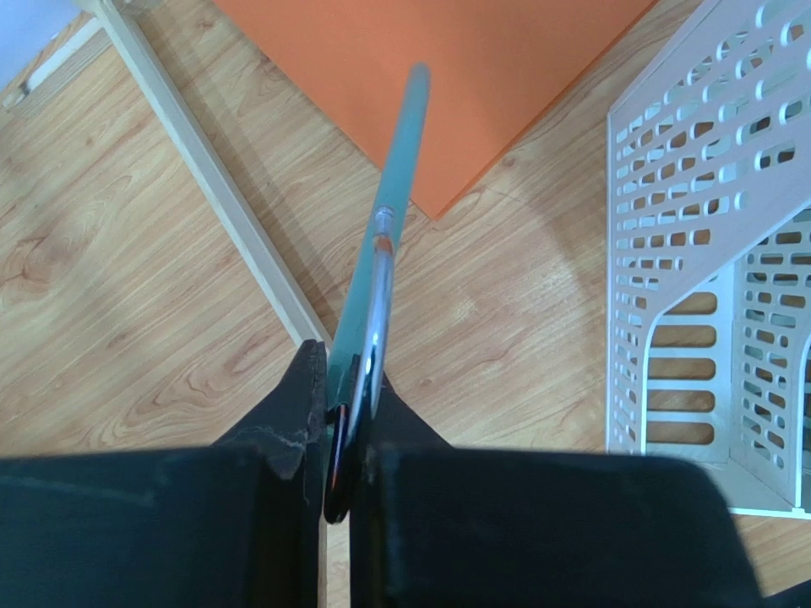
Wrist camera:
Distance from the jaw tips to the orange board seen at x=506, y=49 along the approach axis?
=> 12.2 in
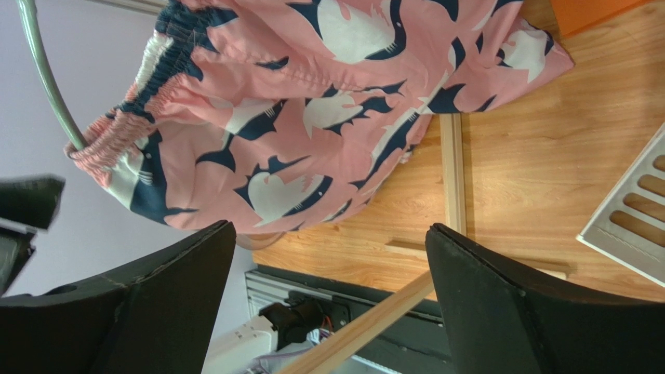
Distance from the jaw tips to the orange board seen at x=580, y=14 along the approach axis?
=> 12.3 in
